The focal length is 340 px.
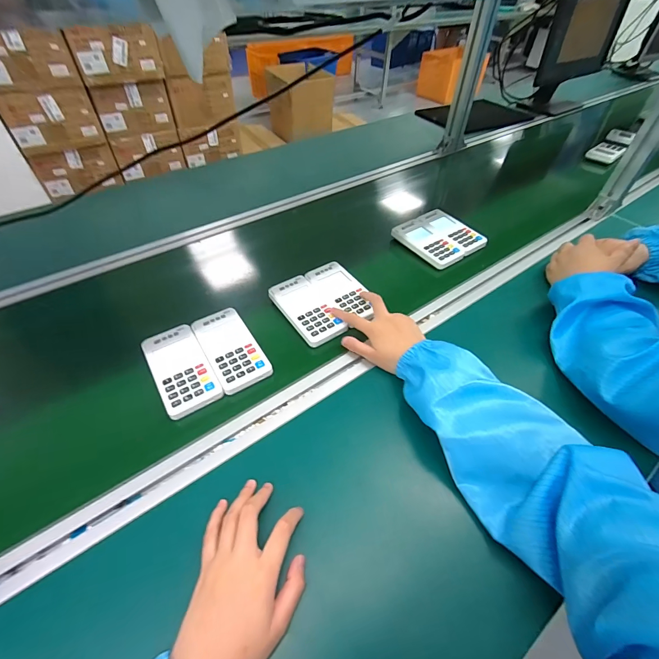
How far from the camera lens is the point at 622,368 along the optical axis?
393mm

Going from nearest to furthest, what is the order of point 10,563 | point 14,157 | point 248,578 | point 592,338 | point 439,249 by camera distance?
point 248,578, point 10,563, point 592,338, point 439,249, point 14,157

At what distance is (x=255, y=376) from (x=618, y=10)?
1751 mm

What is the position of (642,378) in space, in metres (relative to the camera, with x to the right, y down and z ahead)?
(0.345, 0.054, 0.374)

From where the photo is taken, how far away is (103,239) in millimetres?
913

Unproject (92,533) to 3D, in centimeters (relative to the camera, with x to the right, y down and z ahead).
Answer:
(-24.5, 21.0, 34.7)

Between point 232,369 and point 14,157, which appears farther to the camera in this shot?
point 14,157

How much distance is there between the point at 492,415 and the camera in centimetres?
36.3

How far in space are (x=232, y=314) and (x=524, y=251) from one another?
560mm

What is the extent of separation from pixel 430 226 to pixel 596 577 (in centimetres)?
58.5

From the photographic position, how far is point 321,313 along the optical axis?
525 millimetres

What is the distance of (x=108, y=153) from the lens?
4.588ft

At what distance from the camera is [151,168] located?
149.6 cm

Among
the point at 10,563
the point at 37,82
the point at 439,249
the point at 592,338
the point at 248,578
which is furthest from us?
the point at 37,82

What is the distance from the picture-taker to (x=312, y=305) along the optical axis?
0.54 meters

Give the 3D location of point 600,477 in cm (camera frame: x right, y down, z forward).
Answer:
(23.1, 12.6, 28.9)

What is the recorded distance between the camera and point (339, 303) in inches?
21.31

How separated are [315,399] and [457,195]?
0.97 metres

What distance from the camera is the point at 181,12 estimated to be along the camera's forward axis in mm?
265

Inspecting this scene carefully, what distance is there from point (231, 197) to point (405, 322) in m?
0.88

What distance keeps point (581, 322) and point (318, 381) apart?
0.37m

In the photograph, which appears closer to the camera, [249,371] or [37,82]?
[249,371]

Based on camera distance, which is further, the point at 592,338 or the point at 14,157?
the point at 14,157
